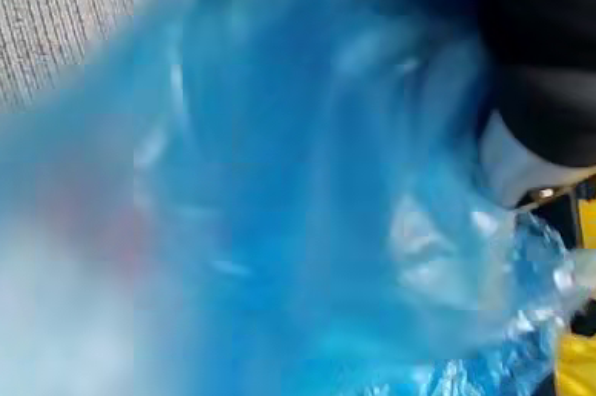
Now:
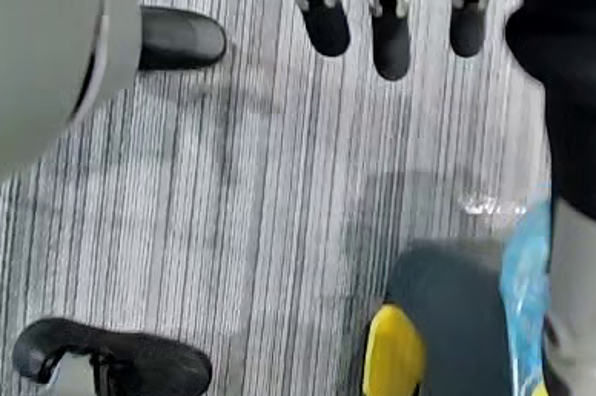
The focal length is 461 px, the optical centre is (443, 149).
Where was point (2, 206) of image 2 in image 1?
out of view
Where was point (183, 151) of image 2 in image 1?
out of view
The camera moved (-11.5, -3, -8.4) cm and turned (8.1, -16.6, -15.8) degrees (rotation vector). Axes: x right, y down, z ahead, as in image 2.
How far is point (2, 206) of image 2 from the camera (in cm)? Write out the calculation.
Match in image 1: out of view, so can't triangulate
Estimated depth: about 48.3 cm
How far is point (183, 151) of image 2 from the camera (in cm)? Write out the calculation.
Match in image 1: out of view, so can't triangulate
Estimated depth: about 53.9 cm
